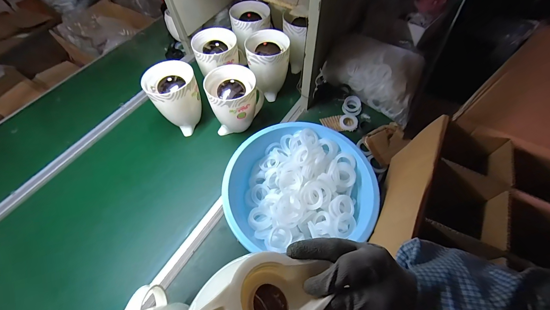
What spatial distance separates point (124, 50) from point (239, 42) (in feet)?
2.01

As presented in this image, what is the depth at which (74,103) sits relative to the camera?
1.01 m

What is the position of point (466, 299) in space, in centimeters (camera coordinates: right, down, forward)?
(20.5, 15.4, 25.5)

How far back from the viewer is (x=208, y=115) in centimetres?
85.3

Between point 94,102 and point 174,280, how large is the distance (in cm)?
89.9

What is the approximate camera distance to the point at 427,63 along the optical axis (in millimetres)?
1030

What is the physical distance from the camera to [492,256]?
14.75 inches

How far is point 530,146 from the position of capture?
49.9 centimetres

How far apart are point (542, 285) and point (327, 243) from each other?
0.833ft

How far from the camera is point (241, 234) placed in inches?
20.63

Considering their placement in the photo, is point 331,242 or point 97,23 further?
point 97,23

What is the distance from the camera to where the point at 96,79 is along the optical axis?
1061 mm

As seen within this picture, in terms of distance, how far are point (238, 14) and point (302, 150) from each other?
63.3cm

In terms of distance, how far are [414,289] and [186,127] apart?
0.78 meters

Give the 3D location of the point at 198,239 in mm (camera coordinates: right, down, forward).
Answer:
(-211, 231, 655)

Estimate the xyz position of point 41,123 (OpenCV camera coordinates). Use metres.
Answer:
(-0.900, -0.122, 0.919)

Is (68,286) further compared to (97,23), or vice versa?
(97,23)

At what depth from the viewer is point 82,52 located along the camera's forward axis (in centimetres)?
142.9

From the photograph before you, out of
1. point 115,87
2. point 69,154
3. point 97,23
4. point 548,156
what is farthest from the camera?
point 97,23

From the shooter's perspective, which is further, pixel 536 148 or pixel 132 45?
pixel 132 45

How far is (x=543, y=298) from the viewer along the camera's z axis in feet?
0.85

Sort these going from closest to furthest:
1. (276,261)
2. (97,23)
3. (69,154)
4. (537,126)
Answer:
(276,261), (537,126), (69,154), (97,23)

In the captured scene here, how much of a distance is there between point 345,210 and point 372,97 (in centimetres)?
46.7
